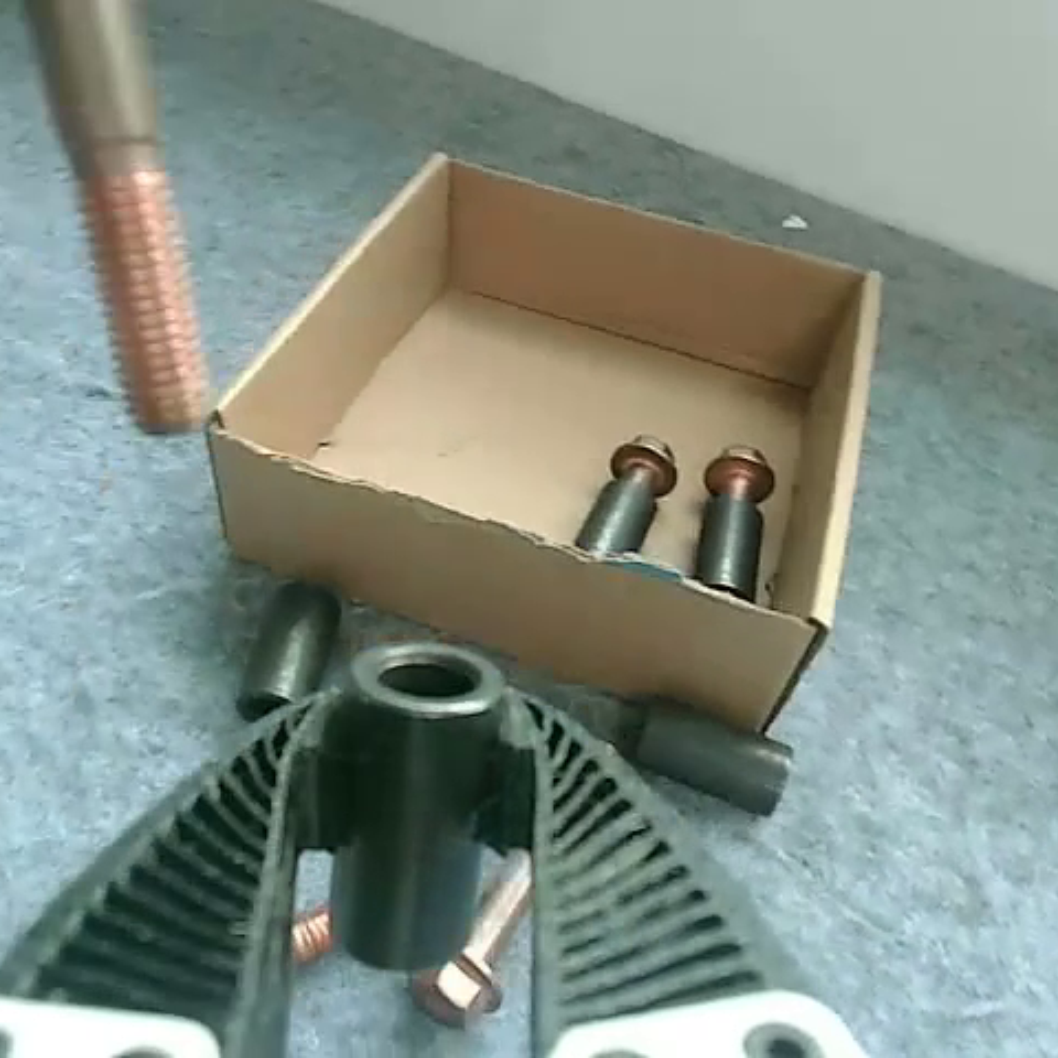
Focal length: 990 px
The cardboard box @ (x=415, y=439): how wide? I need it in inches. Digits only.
6.0

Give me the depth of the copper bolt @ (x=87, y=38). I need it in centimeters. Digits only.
8.8

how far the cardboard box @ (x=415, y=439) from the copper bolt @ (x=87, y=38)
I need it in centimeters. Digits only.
22.9

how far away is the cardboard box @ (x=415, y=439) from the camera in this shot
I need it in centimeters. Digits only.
31.6

